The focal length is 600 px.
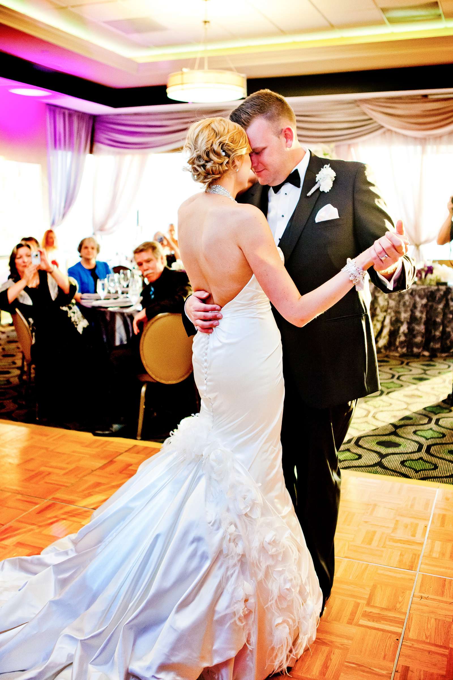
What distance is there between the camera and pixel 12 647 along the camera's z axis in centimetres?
179

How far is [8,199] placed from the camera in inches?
336

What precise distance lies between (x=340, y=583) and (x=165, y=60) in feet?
20.9

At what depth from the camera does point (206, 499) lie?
71.0 inches

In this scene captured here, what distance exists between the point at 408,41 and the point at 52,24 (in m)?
3.67

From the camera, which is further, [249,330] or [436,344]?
[436,344]

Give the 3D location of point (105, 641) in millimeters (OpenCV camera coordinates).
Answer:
(-349, 870, 1727)

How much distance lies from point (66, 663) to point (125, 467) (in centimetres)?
179

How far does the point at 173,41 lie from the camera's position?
6641 mm

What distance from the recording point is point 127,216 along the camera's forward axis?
965 cm

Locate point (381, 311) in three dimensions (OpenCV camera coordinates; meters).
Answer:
(1.70, -0.31, 6.56)

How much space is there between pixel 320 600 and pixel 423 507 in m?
1.21

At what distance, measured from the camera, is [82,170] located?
31.0 feet

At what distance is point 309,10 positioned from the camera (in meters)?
5.52

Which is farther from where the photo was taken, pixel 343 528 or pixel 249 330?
pixel 343 528

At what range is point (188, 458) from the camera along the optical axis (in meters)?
1.92

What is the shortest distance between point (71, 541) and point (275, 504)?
1.03 meters

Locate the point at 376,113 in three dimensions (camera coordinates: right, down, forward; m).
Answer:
(1.94, -2.91, 7.68)

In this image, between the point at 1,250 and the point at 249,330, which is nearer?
the point at 249,330

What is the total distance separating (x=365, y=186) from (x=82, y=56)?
5638 mm

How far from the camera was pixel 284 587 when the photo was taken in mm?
1789

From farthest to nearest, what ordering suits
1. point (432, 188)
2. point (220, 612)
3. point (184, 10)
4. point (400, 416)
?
point (432, 188)
point (184, 10)
point (400, 416)
point (220, 612)

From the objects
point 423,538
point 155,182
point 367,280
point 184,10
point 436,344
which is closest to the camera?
point 367,280
